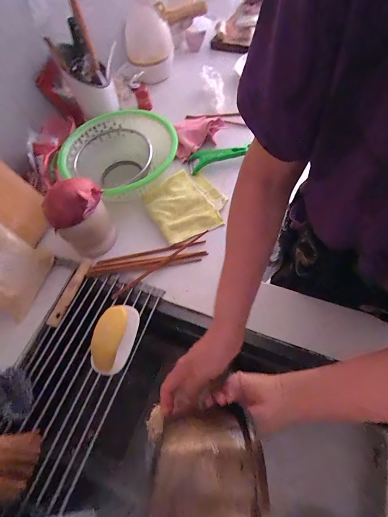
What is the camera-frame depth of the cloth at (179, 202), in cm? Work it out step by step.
Edges: (162, 235), (224, 195)
True size across the line of sight ≈ 17.0 cm
Apparent size = √((224 - 162)² + (235 - 195)²) = 74 px
Focal length ≈ 260 px
Depth = focal length · true size / apparent size = 260 · 17.0 / 74 = 59.7 cm
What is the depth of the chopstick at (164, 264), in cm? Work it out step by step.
Edges: (112, 298), (206, 233)
True size across the line of sight ≈ 23.6 cm
Apparent size = √((206 - 112)² + (298 - 233)²) = 114 px
Depth = focal length · true size / apparent size = 260 · 23.6 / 114 = 53.8 cm
